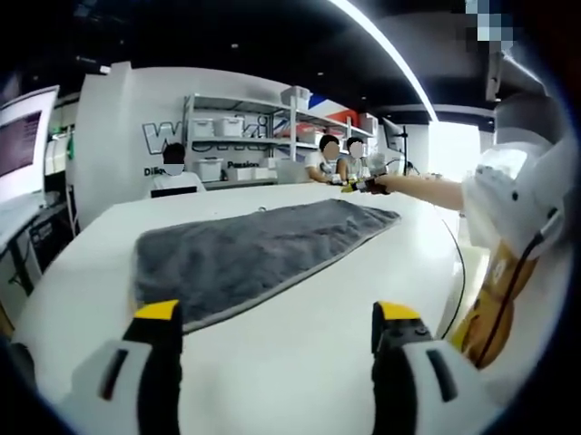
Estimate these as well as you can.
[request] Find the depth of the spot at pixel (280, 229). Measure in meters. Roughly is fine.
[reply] I'd say 0.42 m.
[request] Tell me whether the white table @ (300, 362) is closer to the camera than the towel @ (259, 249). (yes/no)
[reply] Yes.
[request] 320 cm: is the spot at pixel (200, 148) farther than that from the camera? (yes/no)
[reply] No.
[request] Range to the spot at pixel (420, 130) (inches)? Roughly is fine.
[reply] Approximately 164 in.
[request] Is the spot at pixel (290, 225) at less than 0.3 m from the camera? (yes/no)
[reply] No.
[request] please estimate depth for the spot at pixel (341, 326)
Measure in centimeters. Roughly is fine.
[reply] Estimated at 17 cm.
